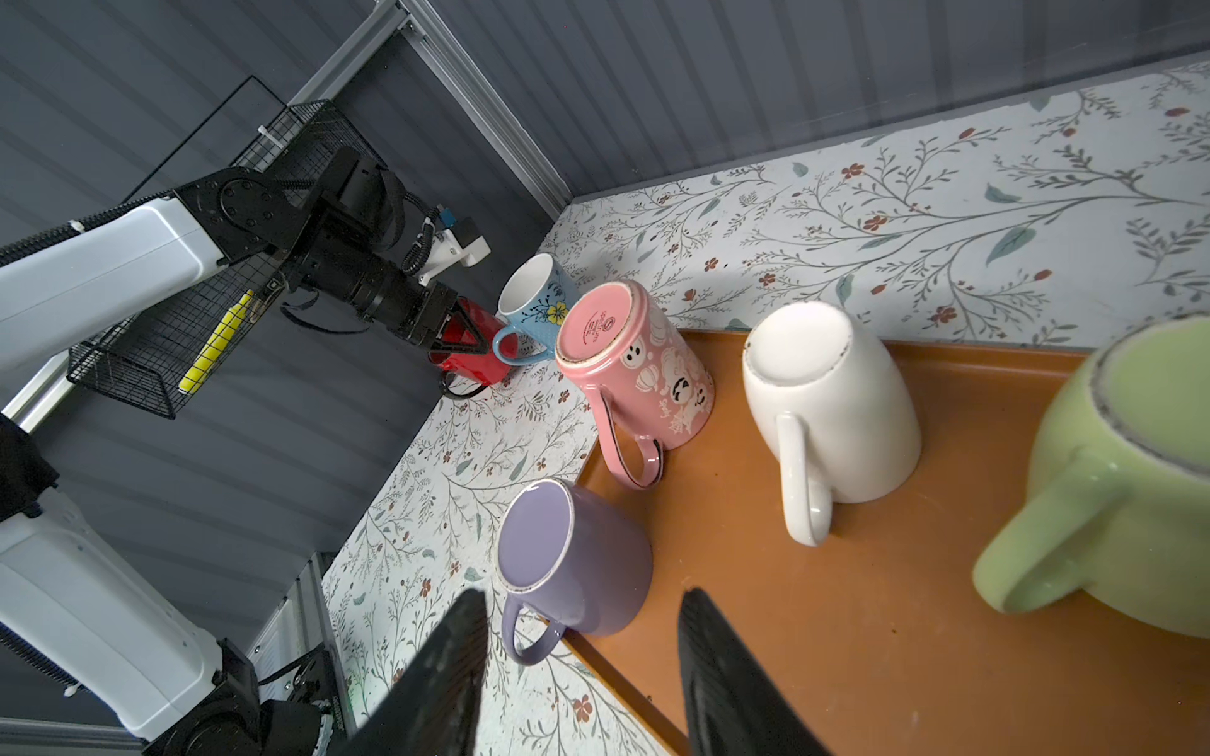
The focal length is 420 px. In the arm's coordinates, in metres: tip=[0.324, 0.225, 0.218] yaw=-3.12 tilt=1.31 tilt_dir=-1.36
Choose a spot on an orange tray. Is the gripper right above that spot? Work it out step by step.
Orange tray: pixel (867, 625)
Where the gripper would land: (825, 734)
Gap right in the image ≈ 0.036 m
Gap up in the image ≈ 0.039 m
Image right, in the arm's axes = (cos(yaw), sin(yaw)) = (cos(-3.12), sin(-3.12)) = (-1.000, -0.022)
Image up, in the arm's axes = (-sin(yaw), cos(yaw)) = (0.022, -1.000)
Move = gap right * image right + gap up * image up = 0.036 * (-1.000, -0.022) + 0.039 * (0.022, -1.000) = (-0.035, -0.040) m
Target = tip + move = (0.324, 0.225) + (-0.035, -0.040) = (0.289, 0.185) m
Length of the move = sqrt((-0.035)^2 + (-0.040)^2) = 0.053 m
Lined up (within 0.02 m)? 0.053 >= 0.02, so no
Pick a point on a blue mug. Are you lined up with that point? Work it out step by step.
Blue mug: pixel (539, 295)
Where the gripper would land: (825, 734)
Gap right in the image ≈ -0.132 m
Gap up in the image ≈ 0.331 m
Image right, in the arm's axes = (cos(yaw), sin(yaw)) = (cos(-3.12), sin(-3.12)) = (-1.000, -0.022)
Image up, in the arm's axes = (-sin(yaw), cos(yaw)) = (0.022, -1.000)
Move = gap right * image right + gap up * image up = -0.132 * (-1.000, -0.022) + 0.331 * (0.022, -1.000) = (0.139, -0.328) m
Target = tip + move = (0.324, 0.225) + (0.139, -0.328) = (0.463, -0.103) m
Length of the move = sqrt(0.139^2 + (-0.328)^2) = 0.356 m
Lined up (within 0.02 m)? 0.356 >= 0.02, so no
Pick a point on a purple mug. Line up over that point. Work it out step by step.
Purple mug: pixel (573, 552)
Where the gripper would land: (825, 734)
Gap right in the image ≈ -0.099 m
Gap up in the image ≈ 0.081 m
Image right, in the arm's axes = (cos(yaw), sin(yaw)) = (cos(-3.12), sin(-3.12)) = (-1.000, -0.022)
Image up, in the arm's axes = (-sin(yaw), cos(yaw)) = (0.022, -1.000)
Move = gap right * image right + gap up * image up = -0.099 * (-1.000, -0.022) + 0.081 * (0.022, -1.000) = (0.101, -0.079) m
Target = tip + move = (0.324, 0.225) + (0.101, -0.079) = (0.425, 0.146) m
Length of the move = sqrt(0.101^2 + (-0.079)^2) = 0.128 m
Lined up before moving (within 0.02 m)? 0.128 >= 0.02, so no
